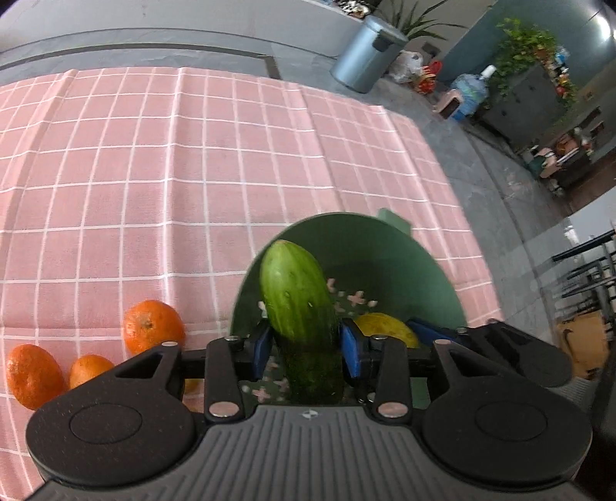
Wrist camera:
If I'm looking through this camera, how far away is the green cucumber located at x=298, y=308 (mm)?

Close to 129 millimeters.

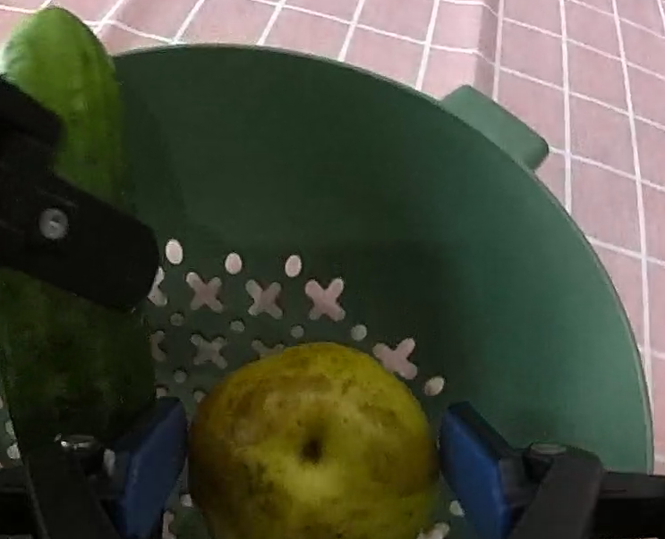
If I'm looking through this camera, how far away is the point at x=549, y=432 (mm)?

Close to 171 millimeters.

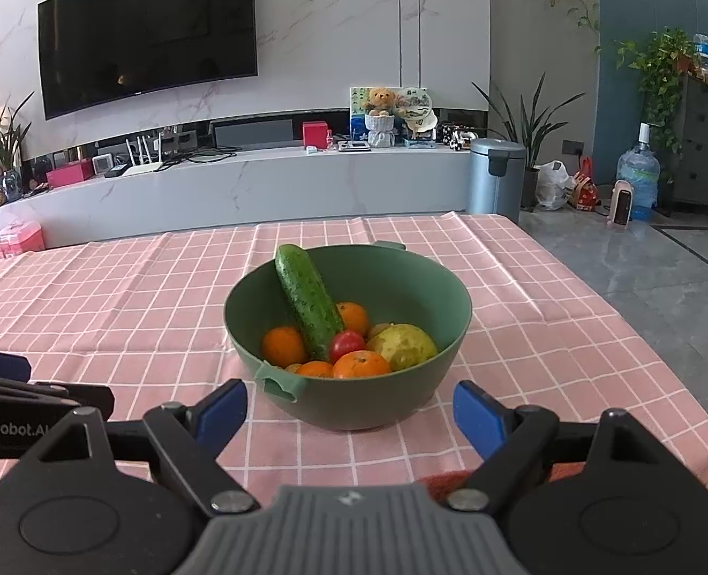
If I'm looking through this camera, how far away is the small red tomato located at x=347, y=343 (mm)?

Close to 299 millimeters.

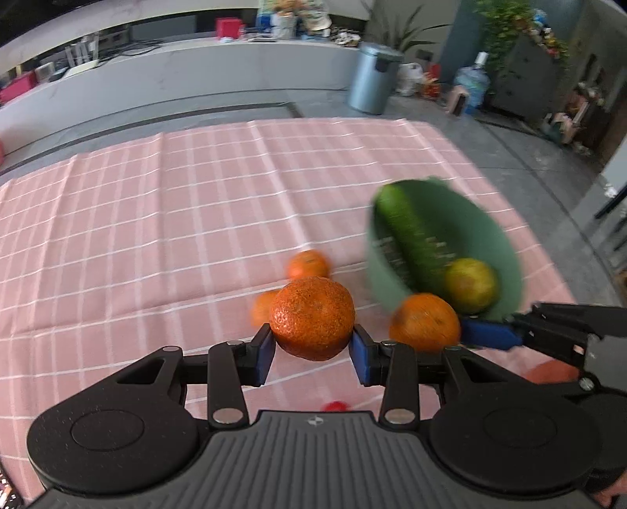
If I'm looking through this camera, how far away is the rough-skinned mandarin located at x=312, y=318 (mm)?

Close to 128 millimeters.

